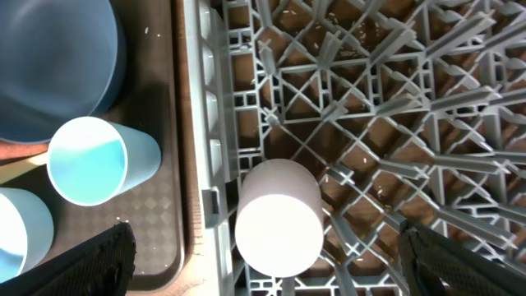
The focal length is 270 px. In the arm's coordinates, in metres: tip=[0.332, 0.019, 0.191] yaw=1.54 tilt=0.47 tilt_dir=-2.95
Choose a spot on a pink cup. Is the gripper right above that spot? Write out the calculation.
Pink cup: pixel (278, 215)
Spot straight below the gripper: (273, 204)
Gap right in the image ≈ 0.002 m
Gap up in the image ≈ -0.007 m
Image right, in the arm's axes = (cos(yaw), sin(yaw)) = (cos(1.54), sin(1.54)) = (0.031, 1.000)
Image up, in the arm's axes = (-sin(yaw), cos(yaw)) = (-1.000, 0.031)
Move = gap right × image right + gap up × image up = 0.002 × (0.031, 1.000) + (-0.007) × (-1.000, 0.031) = (0.007, 0.002) m
Target = tip + move = (0.332, 0.019) + (0.007, 0.002) = (0.339, 0.021) m
Distance to move = √(0.007² + 0.002²) = 0.007 m
Lined up (within 0.02 m)? 0.007 < 0.02, so yes
